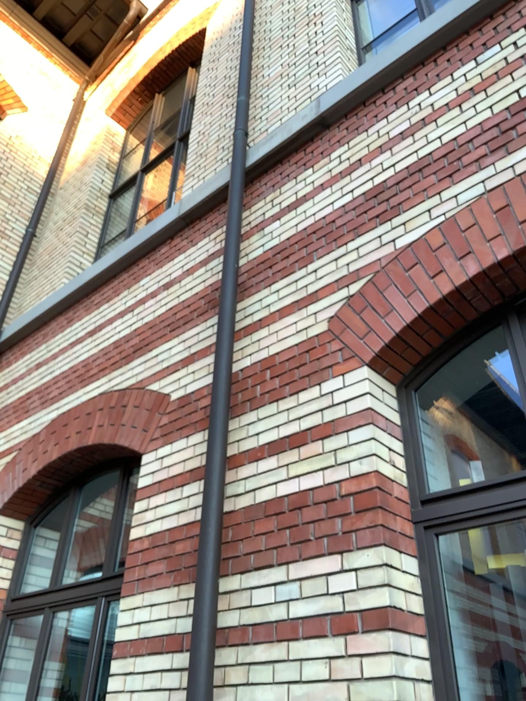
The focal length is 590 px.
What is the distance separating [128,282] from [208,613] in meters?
2.81

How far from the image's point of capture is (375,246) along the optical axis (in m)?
2.87

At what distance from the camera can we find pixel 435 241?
8.59ft

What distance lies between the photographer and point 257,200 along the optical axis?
377 centimetres

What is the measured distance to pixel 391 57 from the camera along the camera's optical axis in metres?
3.36

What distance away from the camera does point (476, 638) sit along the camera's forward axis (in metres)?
2.11

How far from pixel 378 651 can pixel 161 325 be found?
2.51 m

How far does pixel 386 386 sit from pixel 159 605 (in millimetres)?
1469

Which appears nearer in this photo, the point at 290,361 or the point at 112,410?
the point at 290,361

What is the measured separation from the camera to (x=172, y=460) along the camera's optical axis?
10.5 ft

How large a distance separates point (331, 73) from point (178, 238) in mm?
1575

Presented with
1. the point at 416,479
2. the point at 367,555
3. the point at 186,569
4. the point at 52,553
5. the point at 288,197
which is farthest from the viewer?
the point at 52,553

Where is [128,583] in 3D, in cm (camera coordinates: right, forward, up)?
(-68, 298, -122)

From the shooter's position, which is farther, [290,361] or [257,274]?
[257,274]

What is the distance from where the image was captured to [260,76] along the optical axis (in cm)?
448

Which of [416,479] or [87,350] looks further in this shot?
[87,350]

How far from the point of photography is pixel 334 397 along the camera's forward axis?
8.53 ft

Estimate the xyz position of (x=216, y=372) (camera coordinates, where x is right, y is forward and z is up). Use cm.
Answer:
(-25, 318, -16)

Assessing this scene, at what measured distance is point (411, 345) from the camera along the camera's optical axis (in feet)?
8.58

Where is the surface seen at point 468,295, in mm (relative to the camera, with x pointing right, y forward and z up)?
(874, 2486, 202)

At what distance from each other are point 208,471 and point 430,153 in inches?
75.9

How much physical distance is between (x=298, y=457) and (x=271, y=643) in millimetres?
741

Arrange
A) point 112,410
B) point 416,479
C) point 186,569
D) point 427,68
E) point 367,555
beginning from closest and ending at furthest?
point 367,555
point 416,479
point 186,569
point 427,68
point 112,410
